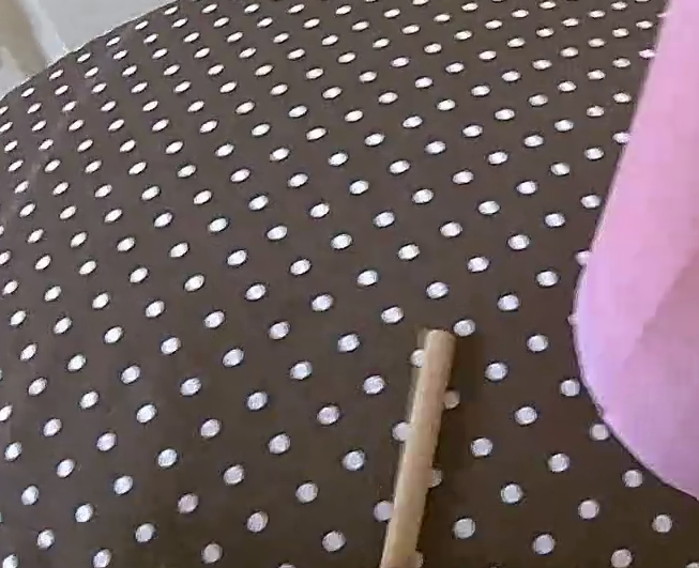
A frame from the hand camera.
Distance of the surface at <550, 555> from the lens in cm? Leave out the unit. 11.0
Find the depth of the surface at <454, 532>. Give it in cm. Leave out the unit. 11.5
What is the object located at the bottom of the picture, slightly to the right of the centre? It is a thin, light brown rod that appears to be made of wood.
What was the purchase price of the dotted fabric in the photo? The purchase price of the fabric cannot be determined from the photo.
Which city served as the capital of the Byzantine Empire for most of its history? Constantinople served as the capital of the Byzantine Empire for most of its history.
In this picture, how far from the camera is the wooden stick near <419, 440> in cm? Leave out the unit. 12.2
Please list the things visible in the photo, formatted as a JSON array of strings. ["dark brown fabric with white polka dots", "light brown wooden stick", "smooth pink object"]
